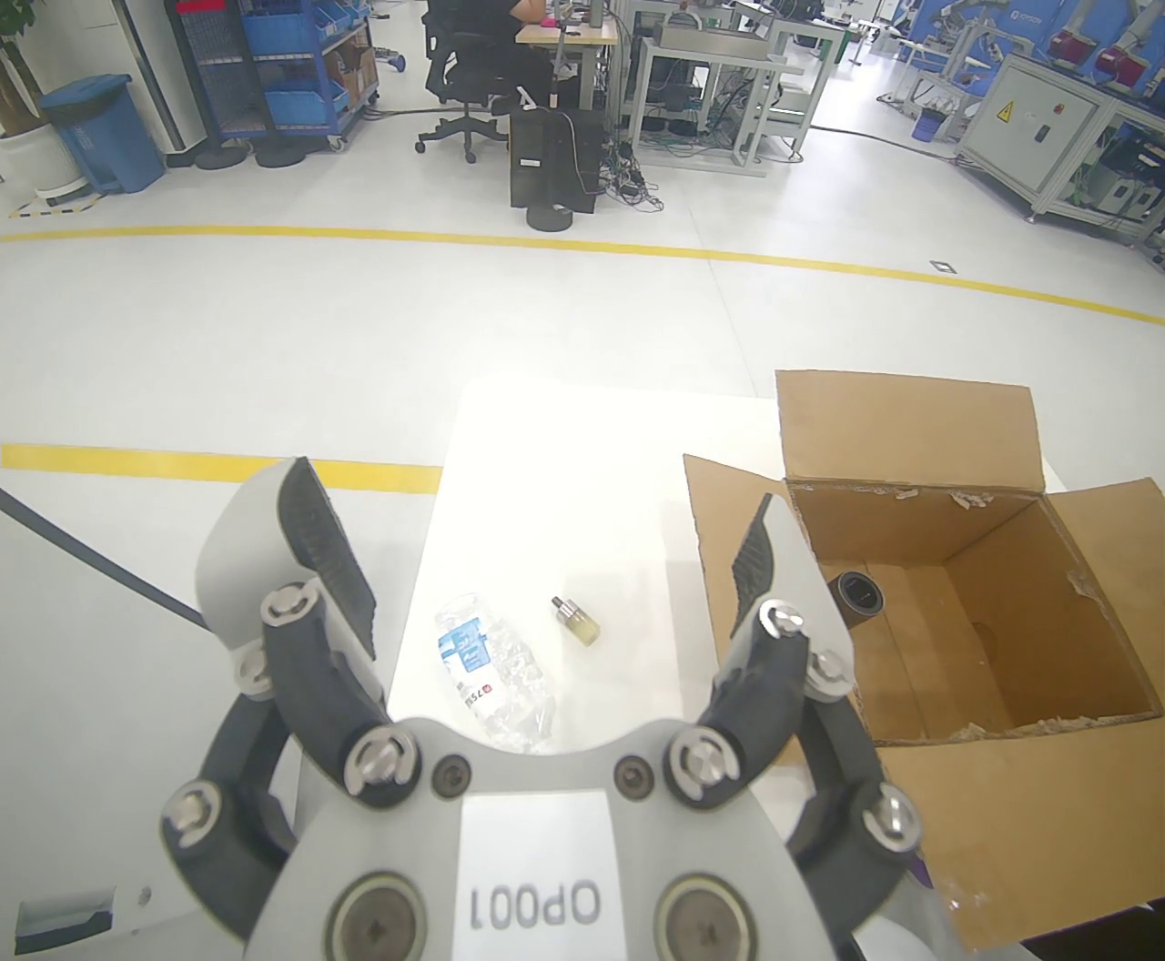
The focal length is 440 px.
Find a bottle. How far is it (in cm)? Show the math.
Position in the image: (491, 674)
Opposite edges: (460, 695), (531, 653)
Size in pixels = sqrt((531 - 460)**2 + (695 - 653)**2) = 82 px
Actual size ~ 8.3 cm
Depth = focal length * actual size / size in pixels = 440 * 8.3 / 82 = 44.5 cm
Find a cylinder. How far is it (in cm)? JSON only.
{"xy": [856, 595], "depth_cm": 46.5}
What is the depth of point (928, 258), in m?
2.377
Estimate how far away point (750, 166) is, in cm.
296.5
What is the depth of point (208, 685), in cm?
59.9
